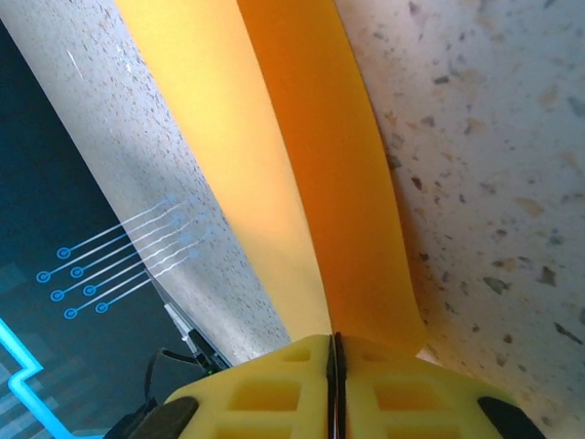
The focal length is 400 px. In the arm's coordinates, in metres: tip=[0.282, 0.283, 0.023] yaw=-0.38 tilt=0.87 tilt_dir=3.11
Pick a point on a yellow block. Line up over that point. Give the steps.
Yellow block: pixel (240, 37)
Going straight down, the gripper lands at: (383, 313)
Offset right in the picture ≈ -0.025 m
Offset up in the picture ≈ 0.064 m
Picture right, in the arm's axes = (cos(yaw), sin(yaw)) = (cos(-0.38), sin(-0.38)) = (0.929, -0.371)
Picture up, in the arm's axes = (-sin(yaw), cos(yaw)) = (0.371, 0.929)
Move = offset right × picture right + offset up × picture up = -0.025 × (0.929, -0.371) + 0.064 × (0.371, 0.929) = (0.001, 0.069) m
Target = tip + move = (0.282, 0.283) + (0.001, 0.069) = (0.283, 0.352) m
Distance to move = √(0.001² + 0.069²) = 0.069 m
Lined up before the move (within 0.02 m)? 0.069 ≥ 0.02, so no
